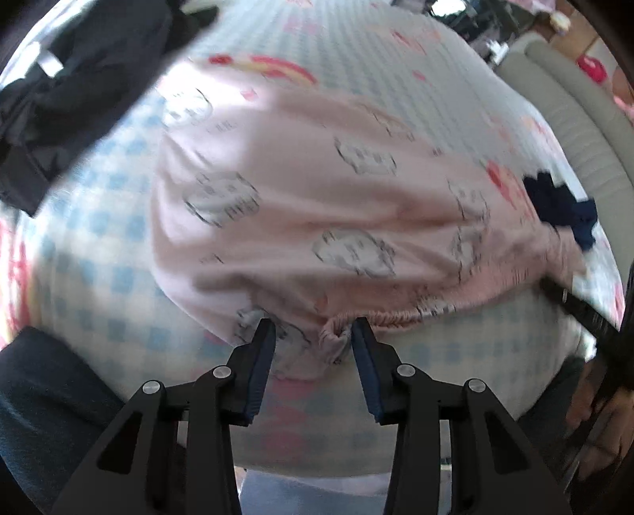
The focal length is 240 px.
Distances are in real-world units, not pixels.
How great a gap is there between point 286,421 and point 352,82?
0.36 meters

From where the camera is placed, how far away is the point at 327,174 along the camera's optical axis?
125mm

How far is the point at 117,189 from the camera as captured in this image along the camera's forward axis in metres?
0.13

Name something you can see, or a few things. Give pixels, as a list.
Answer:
- grey padded headboard (574, 131)
- blue-checked bedspread (99, 253)

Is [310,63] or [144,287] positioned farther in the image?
[310,63]

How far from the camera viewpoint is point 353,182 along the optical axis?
0.422ft

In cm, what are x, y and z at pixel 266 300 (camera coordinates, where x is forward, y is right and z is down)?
(10.7, -2.0, 1.7)

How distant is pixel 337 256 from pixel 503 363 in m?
0.23

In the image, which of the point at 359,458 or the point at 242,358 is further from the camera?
the point at 359,458

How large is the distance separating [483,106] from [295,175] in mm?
602

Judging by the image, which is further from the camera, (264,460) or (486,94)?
(486,94)

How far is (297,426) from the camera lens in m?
0.12

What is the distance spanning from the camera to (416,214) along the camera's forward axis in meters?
0.14

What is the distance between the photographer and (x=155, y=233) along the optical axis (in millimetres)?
111

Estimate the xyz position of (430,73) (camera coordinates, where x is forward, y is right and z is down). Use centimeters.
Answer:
(37.3, 26.2, -41.8)

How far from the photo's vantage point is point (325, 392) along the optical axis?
128mm

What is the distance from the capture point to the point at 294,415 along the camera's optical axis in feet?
0.40

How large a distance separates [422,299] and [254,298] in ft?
0.31
